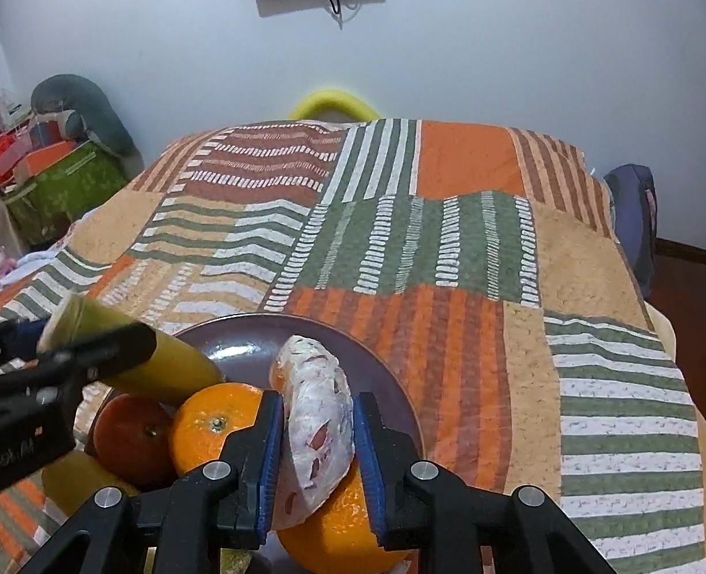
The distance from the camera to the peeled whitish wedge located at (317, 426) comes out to 103 mm.
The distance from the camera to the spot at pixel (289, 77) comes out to 1062 mm.
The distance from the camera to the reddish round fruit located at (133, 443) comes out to 135 mm.
